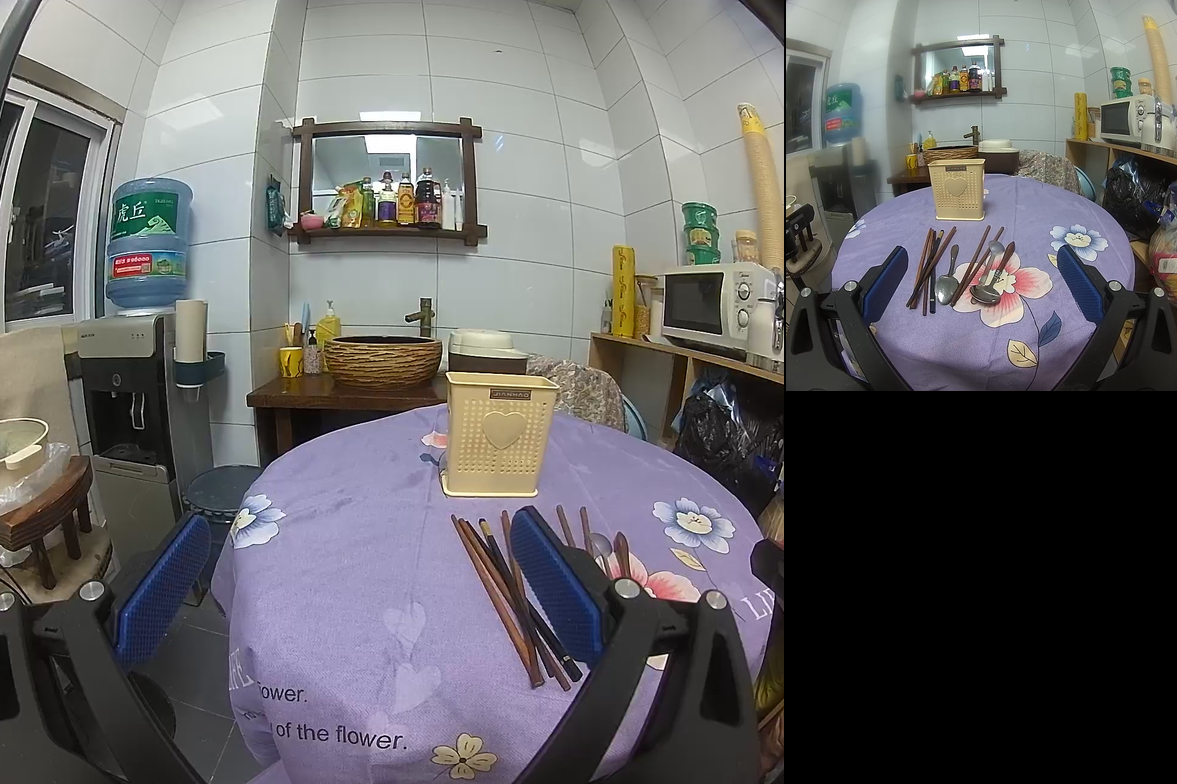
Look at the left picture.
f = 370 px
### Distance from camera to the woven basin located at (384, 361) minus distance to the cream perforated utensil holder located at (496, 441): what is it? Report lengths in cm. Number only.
59.3

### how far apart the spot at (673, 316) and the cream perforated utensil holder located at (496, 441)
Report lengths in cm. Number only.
104.6

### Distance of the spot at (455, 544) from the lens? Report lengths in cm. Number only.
36.9

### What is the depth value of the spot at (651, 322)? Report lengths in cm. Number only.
112.6

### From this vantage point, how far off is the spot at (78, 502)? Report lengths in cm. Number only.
37.7

